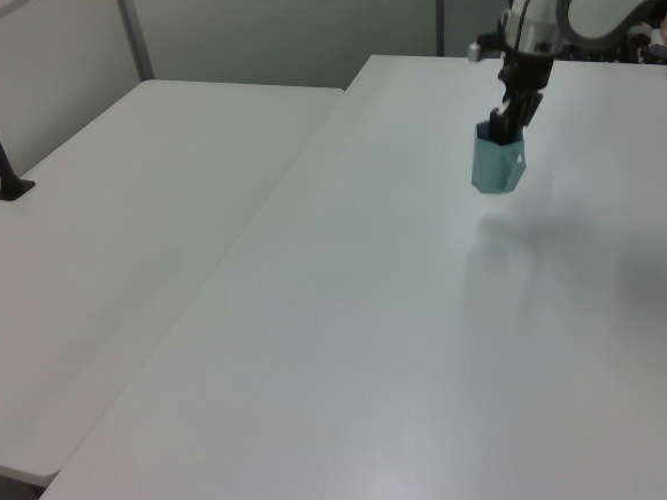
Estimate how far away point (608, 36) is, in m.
0.914
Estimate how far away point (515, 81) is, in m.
1.091
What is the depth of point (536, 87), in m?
1.092
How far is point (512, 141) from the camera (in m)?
1.175
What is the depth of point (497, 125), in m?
1.144
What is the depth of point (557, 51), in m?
1.060
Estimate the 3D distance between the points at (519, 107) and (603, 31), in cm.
23.0
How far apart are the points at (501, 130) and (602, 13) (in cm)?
28.1
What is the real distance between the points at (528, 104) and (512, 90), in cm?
5.7
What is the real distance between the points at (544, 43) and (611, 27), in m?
0.145
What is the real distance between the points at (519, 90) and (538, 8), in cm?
13.2
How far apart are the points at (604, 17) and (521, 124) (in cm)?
28.6
